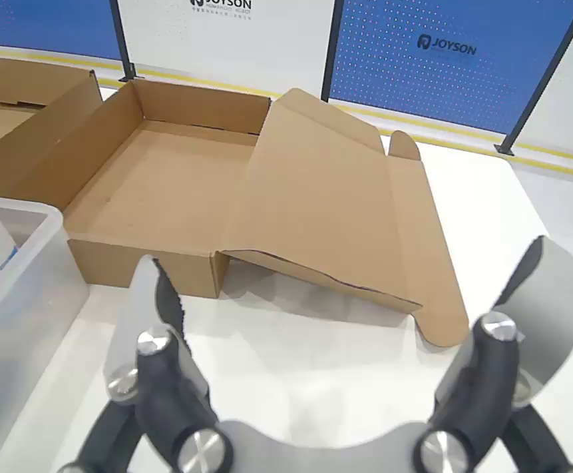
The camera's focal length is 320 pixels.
Along the optical axis, what's the offset from point (x=0, y=341) to point (x=398, y=67)?
a) 3.202 m
b) 5.373 m
c) 1.908 m
c
By what amount is point (x=542, y=50) deeper than point (x=195, y=204)?
a) 6.018 m
b) 12.487 m
c) 2.900 m
d) 1.398 m
d
Checking: how far is point (x=106, y=136) from my camera right now?
a) 0.458 m
b) 0.761 m
a
distance from camera to point (x=54, y=36)?
a) 2.497 m
b) 4.647 m
c) 1.341 m
d) 8.650 m
a
Please tell me the depth of point (x=319, y=104) as seen from the camera.
a) 3.518 m
b) 0.973 m
c) 0.512 m
d) 1.851 m
c
